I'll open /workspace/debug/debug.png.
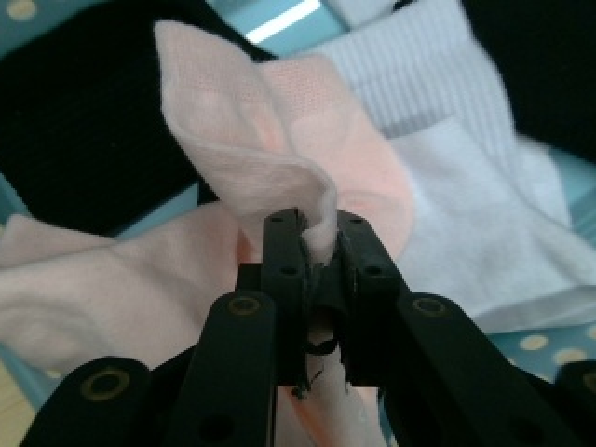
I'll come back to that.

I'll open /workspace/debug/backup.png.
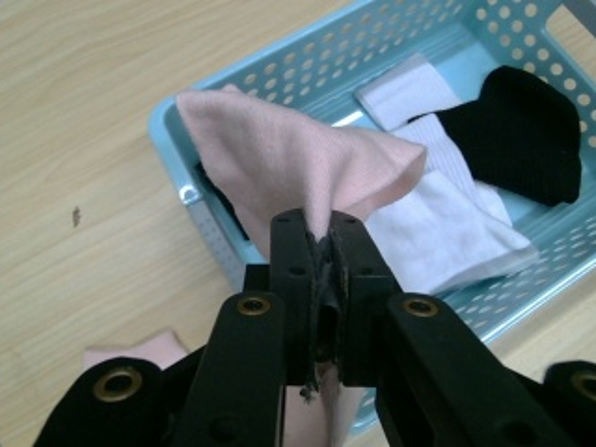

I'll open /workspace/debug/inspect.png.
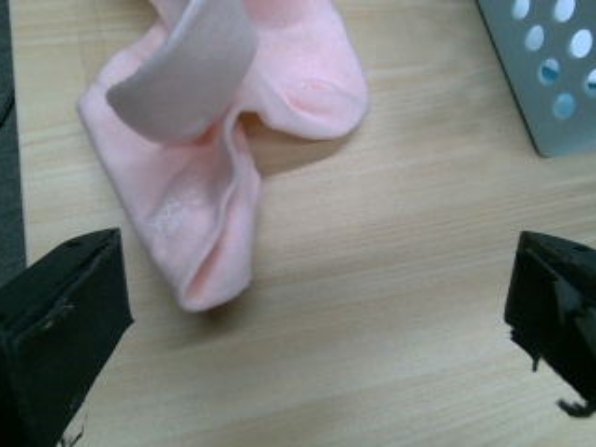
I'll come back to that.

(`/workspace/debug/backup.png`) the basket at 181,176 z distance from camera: 0.22 m.
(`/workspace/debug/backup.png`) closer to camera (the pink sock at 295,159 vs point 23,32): The pink sock at 295,159.
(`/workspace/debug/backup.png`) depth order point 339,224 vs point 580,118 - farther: Point 580,118.
